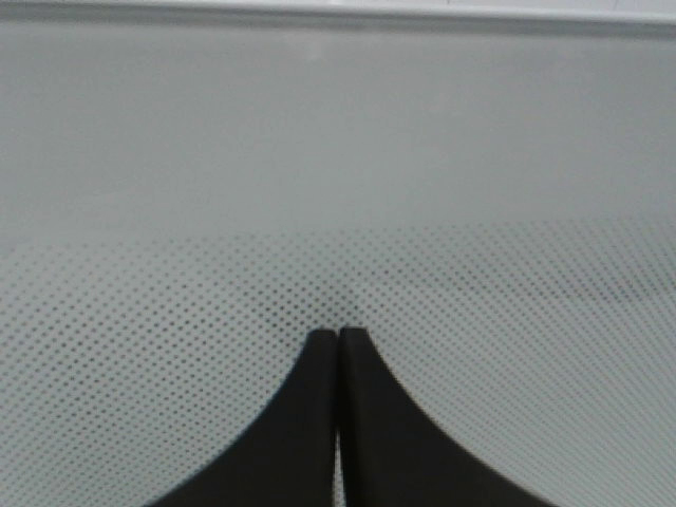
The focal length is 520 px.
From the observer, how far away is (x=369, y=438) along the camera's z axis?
7.5 centimetres

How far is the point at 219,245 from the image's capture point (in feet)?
0.454

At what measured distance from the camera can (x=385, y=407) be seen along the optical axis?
0.084 m

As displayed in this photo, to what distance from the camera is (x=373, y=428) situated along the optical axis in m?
0.077

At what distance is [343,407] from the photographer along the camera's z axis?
9.7 centimetres

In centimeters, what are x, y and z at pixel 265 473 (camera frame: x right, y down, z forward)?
(-0.9, 3.0, 6.5)

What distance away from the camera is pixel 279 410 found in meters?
0.083

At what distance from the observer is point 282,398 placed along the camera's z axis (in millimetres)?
87

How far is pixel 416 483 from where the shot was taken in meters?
0.063

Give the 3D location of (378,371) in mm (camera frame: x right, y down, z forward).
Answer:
(8, 26, 96)

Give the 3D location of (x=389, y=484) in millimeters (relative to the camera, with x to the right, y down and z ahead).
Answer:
(6, 30, 63)

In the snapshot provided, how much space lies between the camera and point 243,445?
0.073m

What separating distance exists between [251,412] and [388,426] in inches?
3.09
